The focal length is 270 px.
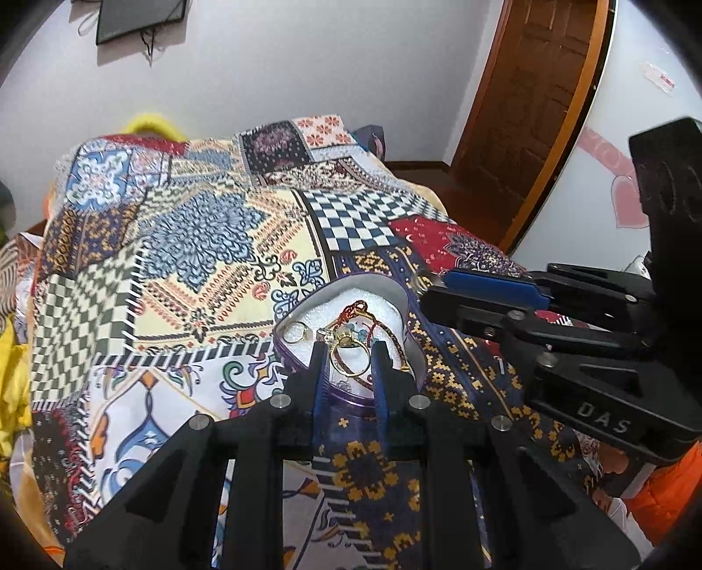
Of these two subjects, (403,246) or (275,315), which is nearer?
(275,315)

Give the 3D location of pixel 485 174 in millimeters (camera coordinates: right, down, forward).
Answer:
(950, -774, 1655)

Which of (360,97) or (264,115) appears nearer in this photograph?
(264,115)

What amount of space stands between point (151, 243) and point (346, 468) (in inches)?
9.64

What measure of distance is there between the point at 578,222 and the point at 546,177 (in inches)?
8.66

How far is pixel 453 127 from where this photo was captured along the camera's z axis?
1.723 meters

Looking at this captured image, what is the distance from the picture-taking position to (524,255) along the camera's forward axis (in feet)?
3.453

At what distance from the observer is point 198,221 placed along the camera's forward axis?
0.744 ft

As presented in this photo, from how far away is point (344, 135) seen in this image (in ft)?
1.975

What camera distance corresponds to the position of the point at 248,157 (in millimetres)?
530

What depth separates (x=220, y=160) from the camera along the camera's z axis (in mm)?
495

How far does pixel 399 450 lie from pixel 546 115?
1.879 m

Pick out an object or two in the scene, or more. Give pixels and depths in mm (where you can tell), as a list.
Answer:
- wooden door (535, 101): 1099 mm
- small gold ring (295, 331)
- purple heart-shaped jewelry box (396, 289): 197 mm
- red cord bracelet (356, 311)

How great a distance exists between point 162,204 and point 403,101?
158.0cm

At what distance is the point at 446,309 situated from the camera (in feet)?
0.385

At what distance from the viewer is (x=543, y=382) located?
0.062 meters

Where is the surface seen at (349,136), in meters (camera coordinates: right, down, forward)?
(-0.006, -0.367, 0.607)

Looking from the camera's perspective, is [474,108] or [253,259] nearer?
[253,259]
